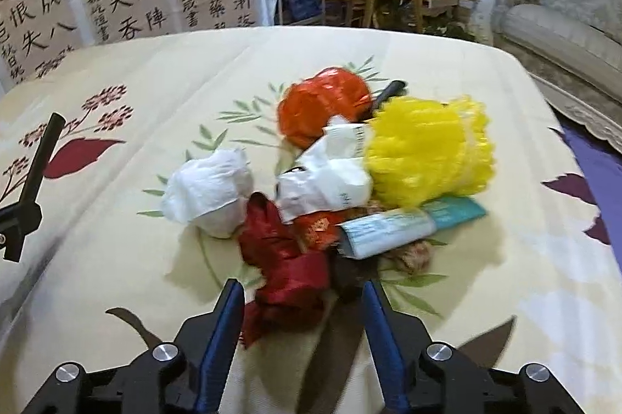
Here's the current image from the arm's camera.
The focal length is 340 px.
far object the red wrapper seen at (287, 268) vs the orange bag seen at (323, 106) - The orange bag
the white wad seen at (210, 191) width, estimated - 4.1cm
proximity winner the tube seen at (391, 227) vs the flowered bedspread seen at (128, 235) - The tube
